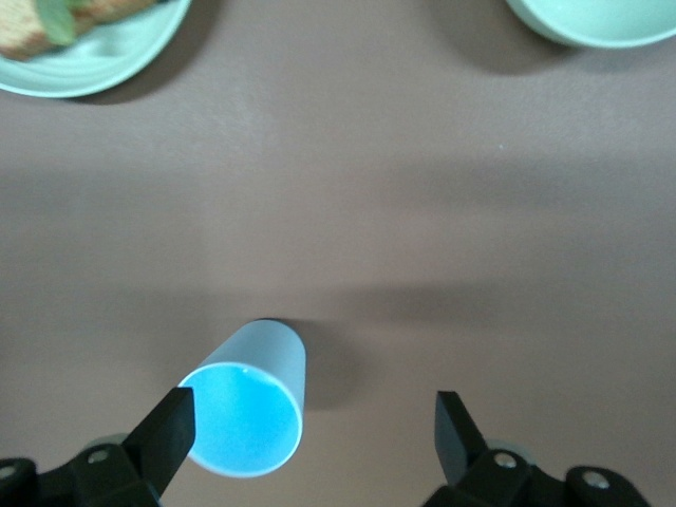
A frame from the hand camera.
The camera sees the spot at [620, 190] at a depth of 0.275 m.
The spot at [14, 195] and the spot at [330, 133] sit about 0.228 m from each other.
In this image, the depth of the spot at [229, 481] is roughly 0.350 m.
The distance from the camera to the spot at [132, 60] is 0.245 m.
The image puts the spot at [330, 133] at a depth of 0.270 m.
